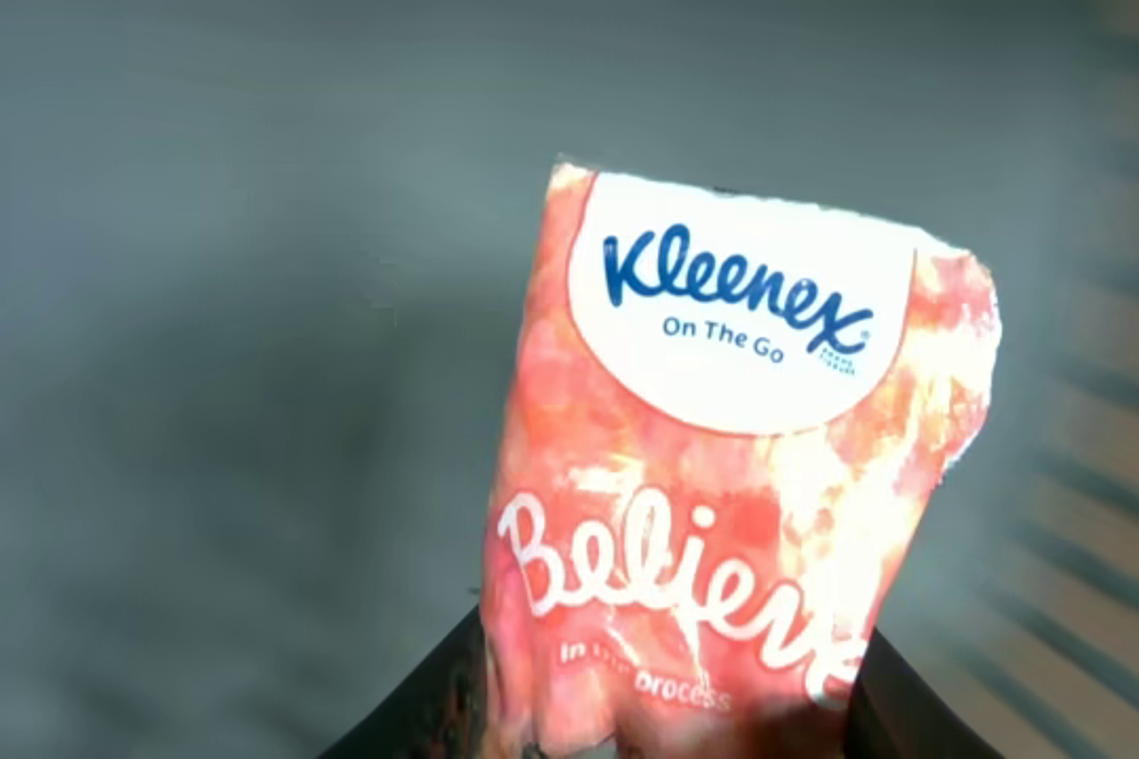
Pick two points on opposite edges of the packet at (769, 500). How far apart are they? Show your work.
Physical size ≈ 4.7 cm
Opposite edges: (501, 454), (914, 526)
Size in pixels = √((914 − 501)² + (526 − 454)²) = 419 px
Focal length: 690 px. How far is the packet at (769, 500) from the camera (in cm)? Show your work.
Depth = focal length × physical size ÷ size in pixels = 690 × 4.7 ÷ 419 = 7.7 cm
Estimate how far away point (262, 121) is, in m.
0.162
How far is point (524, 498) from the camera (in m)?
0.078
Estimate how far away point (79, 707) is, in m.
0.179
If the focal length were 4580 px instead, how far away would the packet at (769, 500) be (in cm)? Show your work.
Depth = focal length × physical size ÷ size in pixels = 4580 × 4.7 ÷ 419 = 51.4 cm
